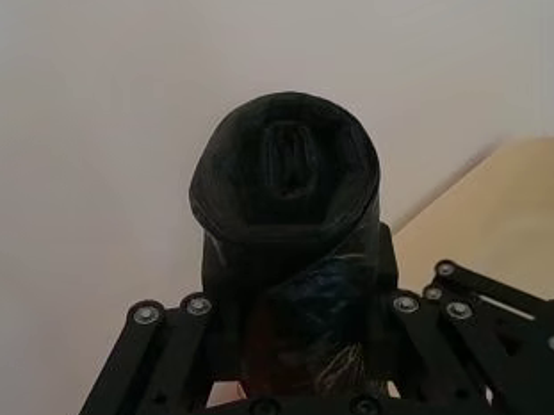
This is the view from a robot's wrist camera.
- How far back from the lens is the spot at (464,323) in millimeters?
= 149
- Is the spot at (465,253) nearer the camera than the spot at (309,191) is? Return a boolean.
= False
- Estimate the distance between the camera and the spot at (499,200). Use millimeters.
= 565
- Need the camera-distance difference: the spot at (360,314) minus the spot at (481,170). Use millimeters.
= -386
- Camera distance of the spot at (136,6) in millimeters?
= 274
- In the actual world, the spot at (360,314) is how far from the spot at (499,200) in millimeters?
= 439
